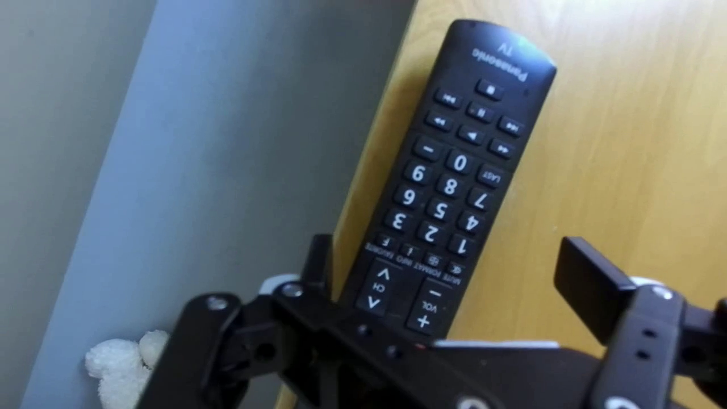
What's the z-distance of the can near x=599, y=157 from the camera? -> I can't see the can here.
